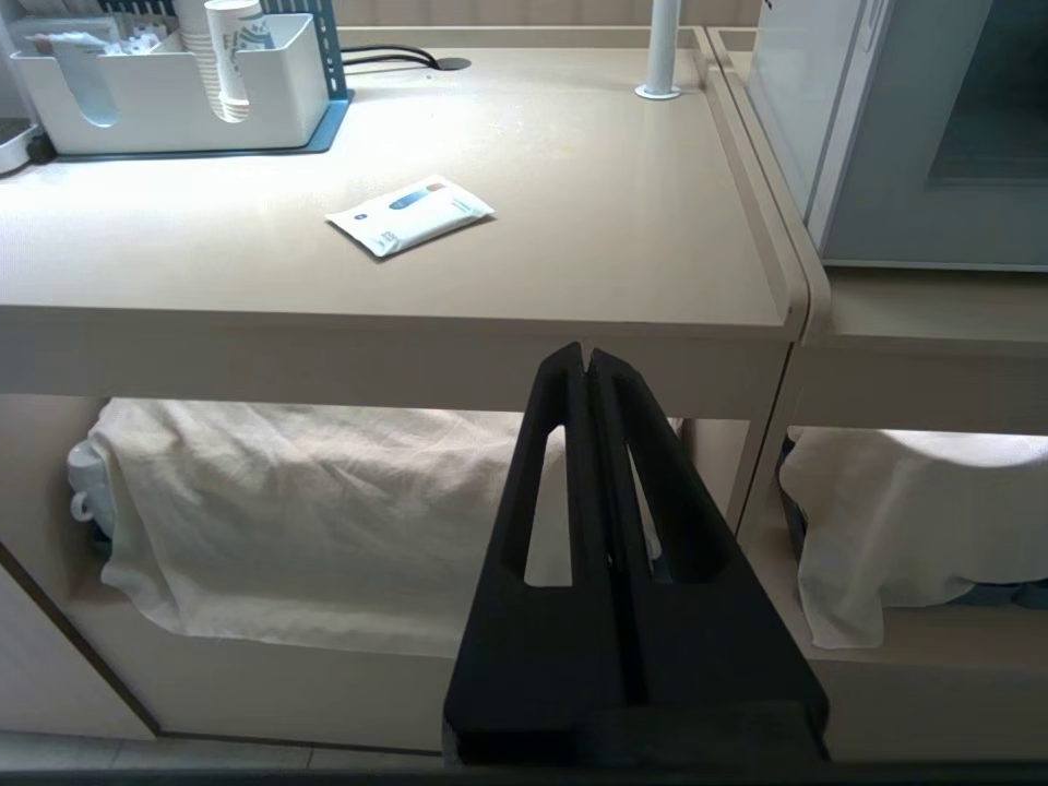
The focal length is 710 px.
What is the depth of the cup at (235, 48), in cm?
69.8
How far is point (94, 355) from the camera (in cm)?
58.5
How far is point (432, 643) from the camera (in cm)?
88.3
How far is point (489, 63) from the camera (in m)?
0.971
